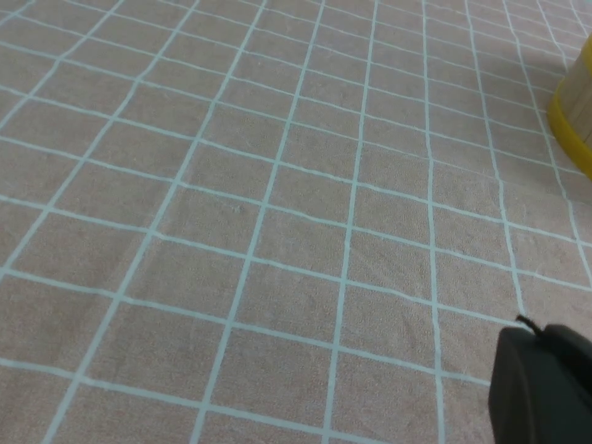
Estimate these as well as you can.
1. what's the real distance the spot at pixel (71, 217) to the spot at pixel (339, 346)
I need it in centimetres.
13.8 centimetres
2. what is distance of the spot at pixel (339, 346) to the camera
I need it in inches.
9.8 inches
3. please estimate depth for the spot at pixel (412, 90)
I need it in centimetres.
45.1 centimetres
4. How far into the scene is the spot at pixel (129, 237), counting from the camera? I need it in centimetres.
26.6 centimetres
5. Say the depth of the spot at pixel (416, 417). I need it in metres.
0.231 metres
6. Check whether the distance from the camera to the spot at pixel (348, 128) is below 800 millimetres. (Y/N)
Y
